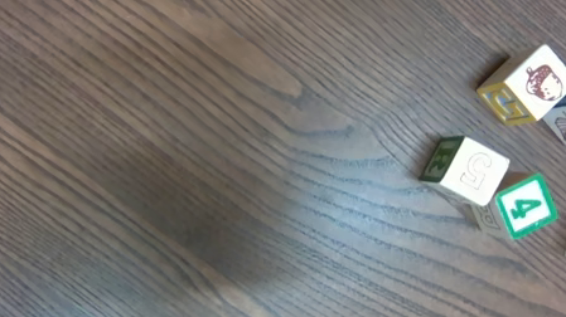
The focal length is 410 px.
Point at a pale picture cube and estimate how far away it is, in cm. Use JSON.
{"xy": [467, 167], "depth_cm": 22.5}
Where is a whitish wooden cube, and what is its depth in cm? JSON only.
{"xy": [525, 88], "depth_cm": 22.3}
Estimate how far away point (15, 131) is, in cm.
24.2
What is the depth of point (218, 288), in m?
0.257
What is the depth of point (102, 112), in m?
0.244
